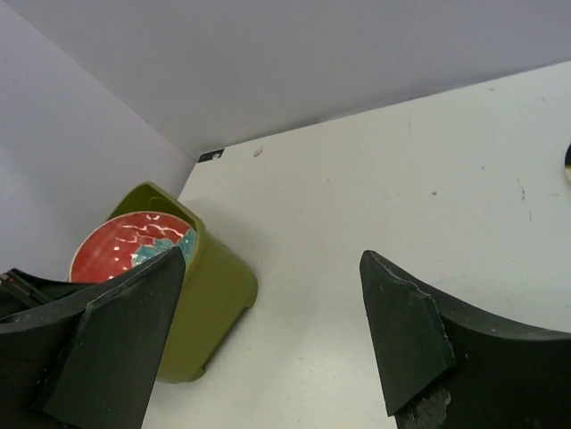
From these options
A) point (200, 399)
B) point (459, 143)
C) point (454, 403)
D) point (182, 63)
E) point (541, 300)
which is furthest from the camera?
point (182, 63)

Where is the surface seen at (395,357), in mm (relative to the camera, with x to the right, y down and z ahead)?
(32, 41, 102)

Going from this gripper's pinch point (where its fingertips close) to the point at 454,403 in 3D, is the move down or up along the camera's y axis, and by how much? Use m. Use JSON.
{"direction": "down", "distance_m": 0.020}

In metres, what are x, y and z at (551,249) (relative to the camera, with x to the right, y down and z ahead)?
(0.300, 0.034, 0.389)

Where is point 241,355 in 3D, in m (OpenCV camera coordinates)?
(-0.073, 0.221, 0.569)

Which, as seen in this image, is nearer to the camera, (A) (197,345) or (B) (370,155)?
(A) (197,345)

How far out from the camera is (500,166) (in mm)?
477

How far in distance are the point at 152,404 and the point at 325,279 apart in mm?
396

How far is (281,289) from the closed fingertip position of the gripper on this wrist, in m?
0.456

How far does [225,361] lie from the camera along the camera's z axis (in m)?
0.581

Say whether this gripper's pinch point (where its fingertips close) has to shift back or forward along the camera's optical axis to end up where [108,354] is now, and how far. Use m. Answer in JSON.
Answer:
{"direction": "back", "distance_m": 0.063}

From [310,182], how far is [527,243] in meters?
0.385

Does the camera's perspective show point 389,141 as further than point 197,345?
Yes

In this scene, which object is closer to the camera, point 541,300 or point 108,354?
point 108,354

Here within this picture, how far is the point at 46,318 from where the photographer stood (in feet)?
0.244

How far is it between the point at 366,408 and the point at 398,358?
372 mm

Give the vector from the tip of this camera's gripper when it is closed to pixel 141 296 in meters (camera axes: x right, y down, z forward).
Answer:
(-0.038, 0.007, -0.044)

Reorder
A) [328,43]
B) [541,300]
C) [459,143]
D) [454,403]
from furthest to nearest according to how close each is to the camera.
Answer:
[328,43] → [459,143] → [541,300] → [454,403]

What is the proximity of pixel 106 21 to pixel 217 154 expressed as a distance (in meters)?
0.402

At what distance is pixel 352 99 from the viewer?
70.7 centimetres

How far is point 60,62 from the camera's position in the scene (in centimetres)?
80.7

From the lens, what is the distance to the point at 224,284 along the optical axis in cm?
54.8

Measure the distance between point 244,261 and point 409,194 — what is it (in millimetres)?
299

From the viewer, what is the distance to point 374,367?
43.6 cm

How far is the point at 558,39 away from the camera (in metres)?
0.491

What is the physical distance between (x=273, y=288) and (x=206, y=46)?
1.617ft

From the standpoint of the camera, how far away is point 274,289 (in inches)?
23.78
